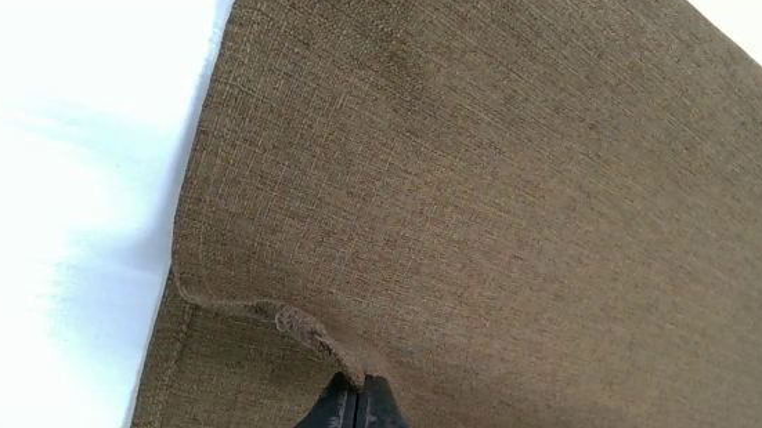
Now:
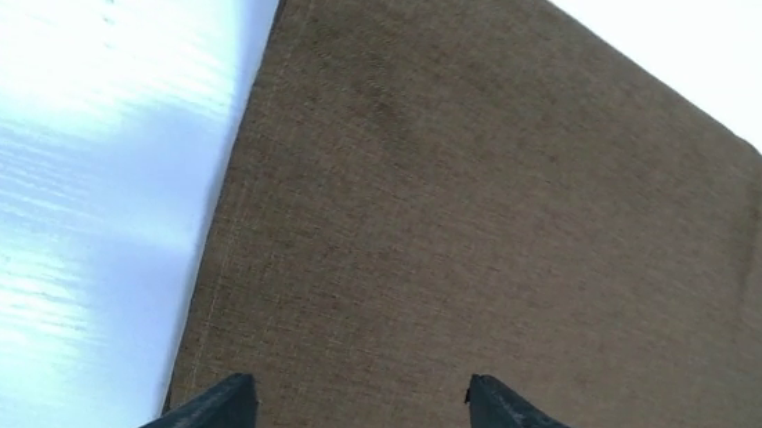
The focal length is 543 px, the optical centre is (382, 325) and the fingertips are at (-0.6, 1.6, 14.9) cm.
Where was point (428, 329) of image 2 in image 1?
[440, 329]
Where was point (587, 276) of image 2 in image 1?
[620, 265]
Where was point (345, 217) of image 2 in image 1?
[344, 196]
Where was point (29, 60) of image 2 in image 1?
out of view
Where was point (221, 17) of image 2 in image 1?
out of view
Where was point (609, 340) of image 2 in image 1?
[640, 336]
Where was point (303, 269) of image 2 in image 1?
[293, 261]
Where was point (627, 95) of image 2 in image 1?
[686, 49]
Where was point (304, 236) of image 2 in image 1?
[295, 219]
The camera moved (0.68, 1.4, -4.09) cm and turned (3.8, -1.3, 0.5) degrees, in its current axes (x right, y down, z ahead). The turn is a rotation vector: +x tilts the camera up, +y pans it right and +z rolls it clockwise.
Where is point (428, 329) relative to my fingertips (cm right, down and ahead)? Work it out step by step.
Same point in image 1: (440, 329)
Lens distortion: small
With the camera's turn undone = (440, 329) rotated by (-3.8, 1.3, -0.5) degrees = (453, 365)
Disparity in y = 365 − 329 = 36 px
Pixels from centre = 365 − 325 = 40 px
Depth = (focal length × move down − pixels from centre × move ahead) ÷ disparity = (543 × 1.4 − 40 × (-4.09)) ÷ 36 = (760.2 − (-163.6)) ÷ 36 = 923.8 ÷ 36 = 25.7 cm
Right of the camera = (x − centre x) × depth ÷ focal length = (428 − 382) × 25.7 ÷ 543 = 2.2 cm
Down from the camera = (y − centre y) × depth ÷ focal length = (329 − 325) × 25.7 ÷ 543 = 0.2 cm
Offset = (right, down, depth) − fingertips = (2.2, 0.2, 25.7) − (-0.6, 1.6, 14.9) = (2.8, -1.4, 10.8) cm
Between the fingers? no
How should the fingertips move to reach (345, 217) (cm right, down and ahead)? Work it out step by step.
Same point in image 1: (344, 196)
Lens distortion: small
With the camera's turn undone = (344, 196) rotated by (-3.8, 1.3, -0.5) degrees = (356, 234)
Disparity in y = 234 − 217 = 17 px
Pixels from centre = 234 − 325 = -91 px
Depth = (focal length × move down − pixels from centre × move ahead) ÷ disparity = (543 × 1.4 − (-91) × (-4.09)) ÷ 17 = (760.2 − 372.19) ÷ 17 = 388.01 ÷ 17 = 22.8 cm
Right of the camera = (x − centre x) × depth ÷ focal length = (345 − 382) × 22.8 ÷ 543 = -1.6 cm
Down from the camera = (y − centre y) × depth ÷ focal length = (217 − 325) × 22.8 ÷ 543 = -4.5 cm
Offset = (right, down, depth) − fingertips = (-1.6, -4.5, 22.8) − (-0.6, 1.6, 14.9) = (-1.0, -6.1, 7.9) cm
Between the fingers? no
